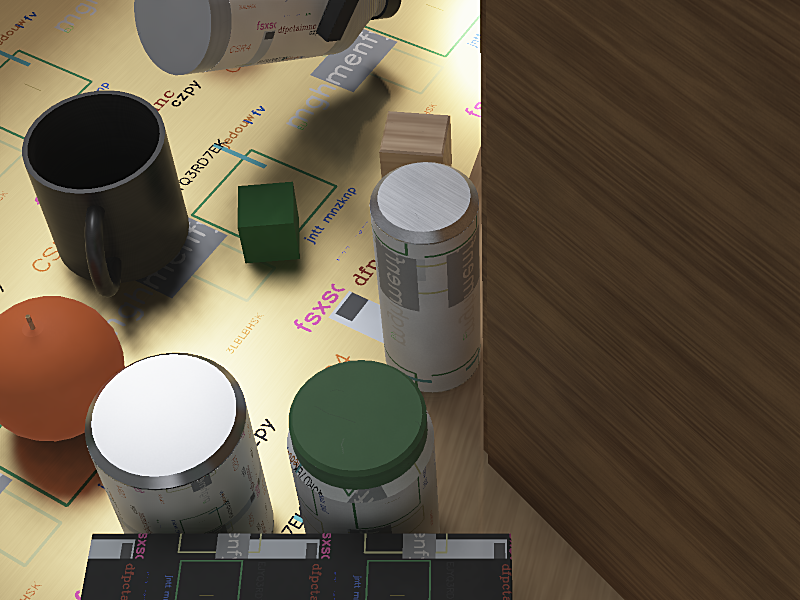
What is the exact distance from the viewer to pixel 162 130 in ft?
2.584

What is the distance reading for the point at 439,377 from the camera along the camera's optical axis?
29.38 inches

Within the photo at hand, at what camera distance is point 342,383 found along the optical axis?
2.071ft

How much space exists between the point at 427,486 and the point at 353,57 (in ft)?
1.269

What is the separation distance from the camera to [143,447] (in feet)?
2.038

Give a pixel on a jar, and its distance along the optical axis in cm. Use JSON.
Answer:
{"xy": [363, 452], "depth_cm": 60.8}

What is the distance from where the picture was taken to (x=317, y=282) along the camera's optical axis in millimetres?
816

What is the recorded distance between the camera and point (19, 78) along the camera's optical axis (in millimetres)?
938

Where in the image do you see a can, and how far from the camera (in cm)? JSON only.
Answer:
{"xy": [428, 273], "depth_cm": 67.6}

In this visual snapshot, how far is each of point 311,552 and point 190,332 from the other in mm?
222

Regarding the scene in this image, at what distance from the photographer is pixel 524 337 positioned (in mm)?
613

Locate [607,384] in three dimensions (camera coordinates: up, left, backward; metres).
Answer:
(-0.035, -0.085, -0.572)

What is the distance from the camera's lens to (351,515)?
62.5cm

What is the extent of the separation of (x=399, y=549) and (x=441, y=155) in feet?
0.925

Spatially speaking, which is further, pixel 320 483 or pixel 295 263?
pixel 295 263

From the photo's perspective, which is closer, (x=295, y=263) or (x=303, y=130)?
(x=295, y=263)

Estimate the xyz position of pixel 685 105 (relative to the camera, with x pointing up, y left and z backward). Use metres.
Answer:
(0.060, -0.088, -0.427)

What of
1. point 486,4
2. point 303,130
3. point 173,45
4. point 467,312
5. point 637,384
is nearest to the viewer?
point 486,4

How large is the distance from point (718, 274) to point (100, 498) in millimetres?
395
